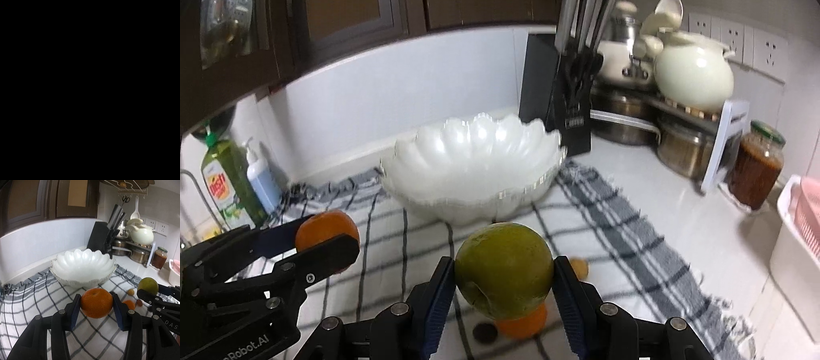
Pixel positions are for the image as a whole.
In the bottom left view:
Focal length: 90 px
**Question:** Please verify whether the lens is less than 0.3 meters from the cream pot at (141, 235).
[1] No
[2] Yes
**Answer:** 1

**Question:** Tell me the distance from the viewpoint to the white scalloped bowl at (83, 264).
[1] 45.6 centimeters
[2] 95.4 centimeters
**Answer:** 1

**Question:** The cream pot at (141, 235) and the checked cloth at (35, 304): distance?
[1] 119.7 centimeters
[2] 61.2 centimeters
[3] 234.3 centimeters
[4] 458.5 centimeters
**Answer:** 2

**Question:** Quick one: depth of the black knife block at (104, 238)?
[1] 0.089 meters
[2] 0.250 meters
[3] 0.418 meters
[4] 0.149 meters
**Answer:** 3

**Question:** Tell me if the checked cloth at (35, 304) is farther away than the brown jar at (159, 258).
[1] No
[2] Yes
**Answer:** 1

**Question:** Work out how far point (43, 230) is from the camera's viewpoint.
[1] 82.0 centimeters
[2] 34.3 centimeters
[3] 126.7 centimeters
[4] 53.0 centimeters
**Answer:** 2

